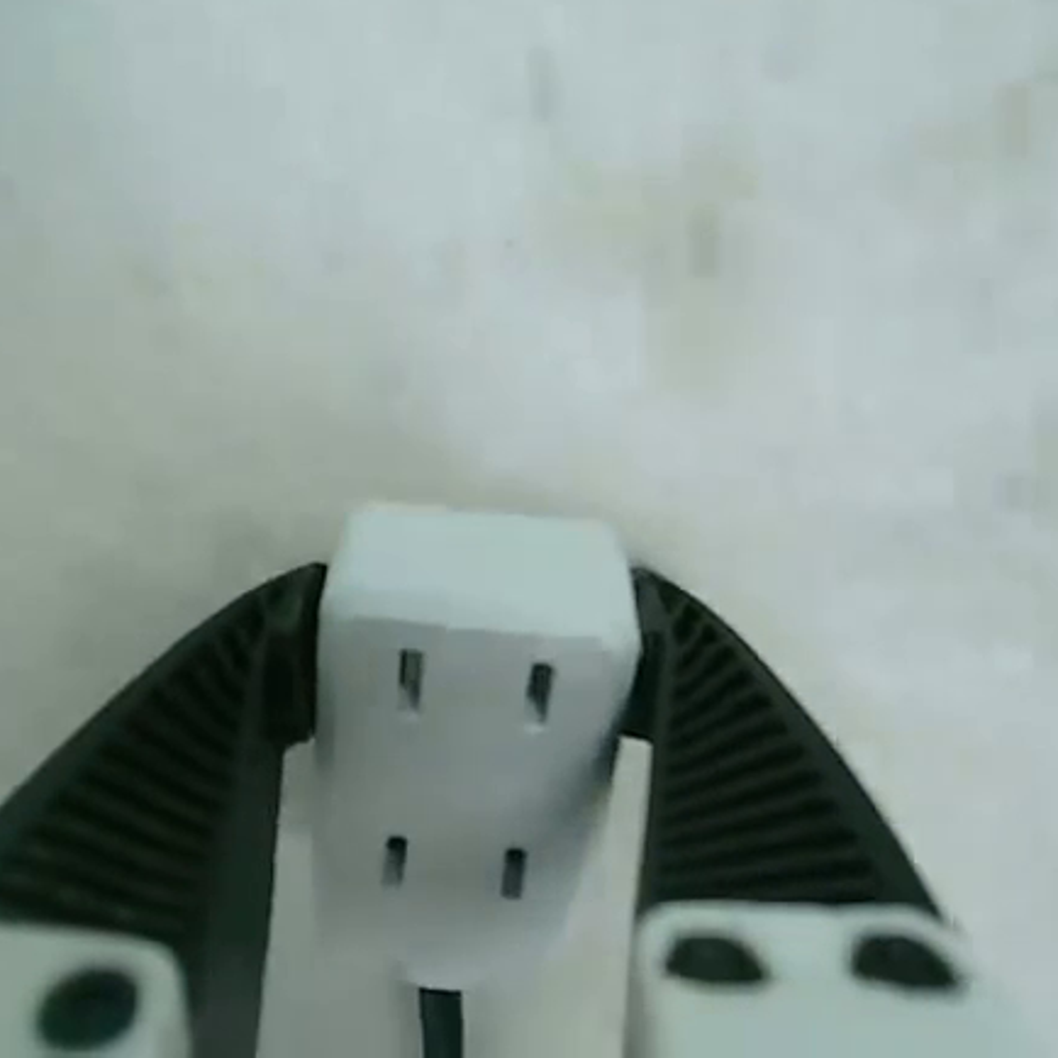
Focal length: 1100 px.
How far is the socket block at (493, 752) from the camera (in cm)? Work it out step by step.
True size ≈ 3.3 cm
Edge pixels: (315, 738), (613, 762)
Size in pixels = √((613 - 315)² + (762 - 738)²) = 299 px
Distance from the camera = focal length × true size / size in pixels = 1100 × 3.3 / 299 = 12.1 cm
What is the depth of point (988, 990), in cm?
7.6
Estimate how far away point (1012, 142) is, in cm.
11.1
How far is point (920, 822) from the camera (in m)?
0.136
